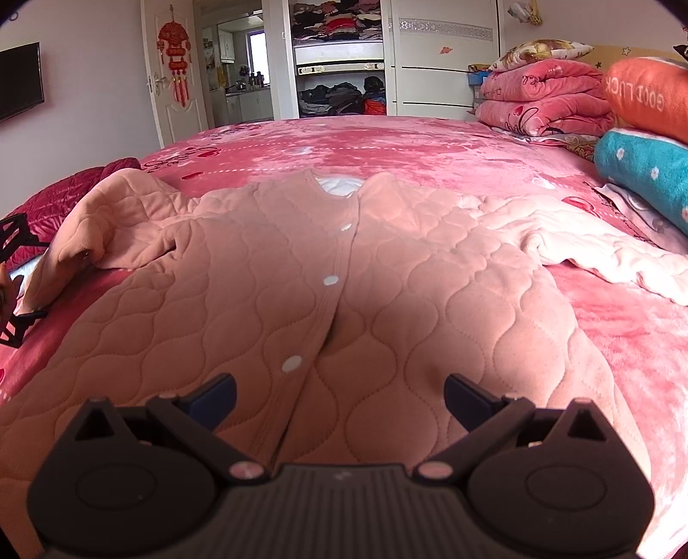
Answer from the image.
Between the large pink quilted jacket at pixel column 267, row 275 and the red bed cover at pixel column 387, row 146, how far is it, in meters? -> 0.563
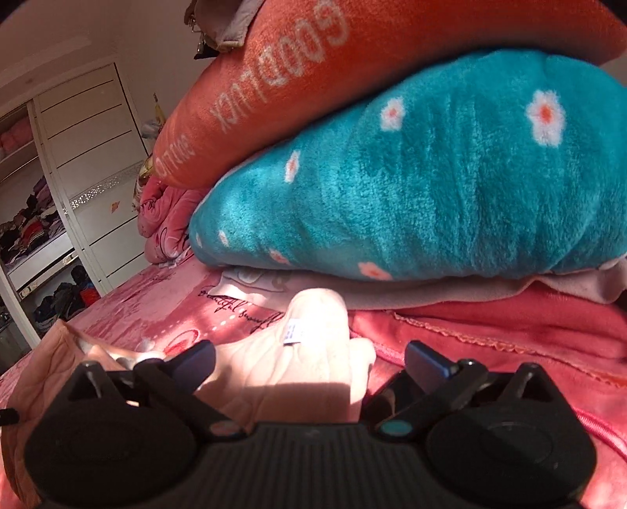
Between the teal flowered pillow at pixel column 431, row 176 and the point at column 82, row 122, how far is it, in meters? -> 2.631
